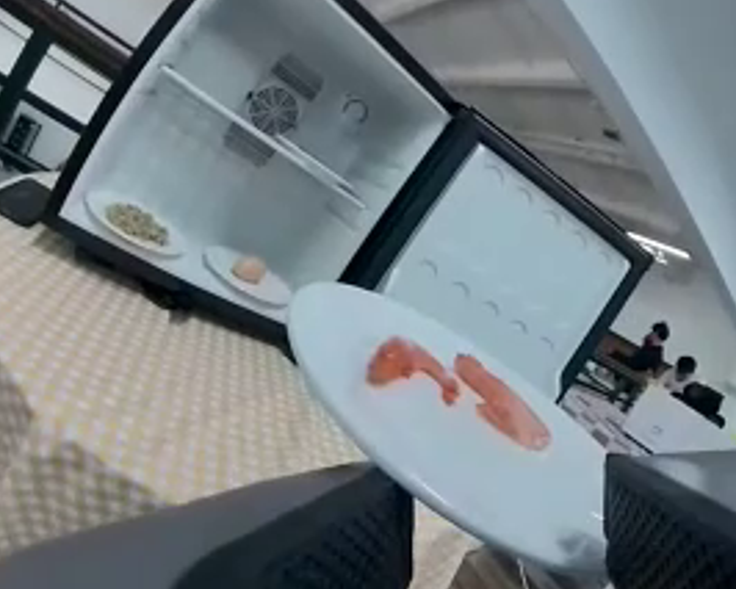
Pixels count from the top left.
**In the actual world, the spot at 311,48 is how far from the spot at 311,59? A rough figure will do.**
21mm

**The spot at 311,48 or the spot at 507,150, which one's closer?**
the spot at 507,150

**i need the depth for the spot at 311,59
A rough figure will do.**
703mm

**Depth reading at the spot at 684,181? A rough figure will do.**
2015mm

**What's the range from the camera to the spot at 208,432? A rough figure will do.**
441mm

**Quick check: how far is the spot at 684,181 from the spot at 507,150? A rough figure will do.**
2279mm

**What's the depth to the spot at 369,280? A rough figure will do.**
636mm

**How far into the scene is the spot at 718,170, counting from the camera? A rough figure will do.**
2098mm

